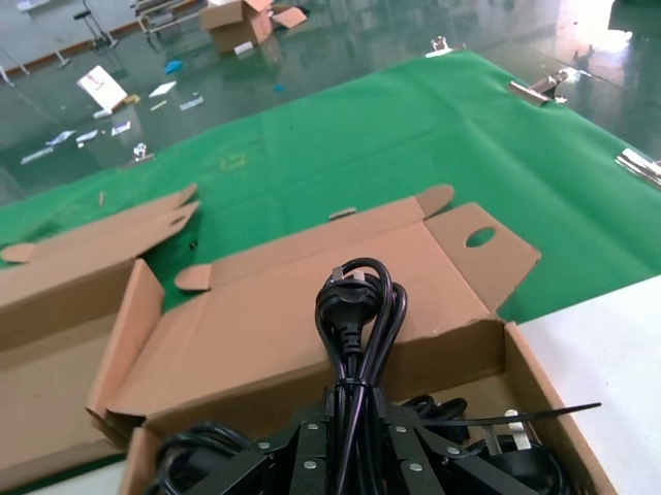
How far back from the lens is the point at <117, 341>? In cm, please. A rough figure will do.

The point at <117, 341> sits about 33 cm away.

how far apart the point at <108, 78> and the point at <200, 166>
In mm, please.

~3700 mm

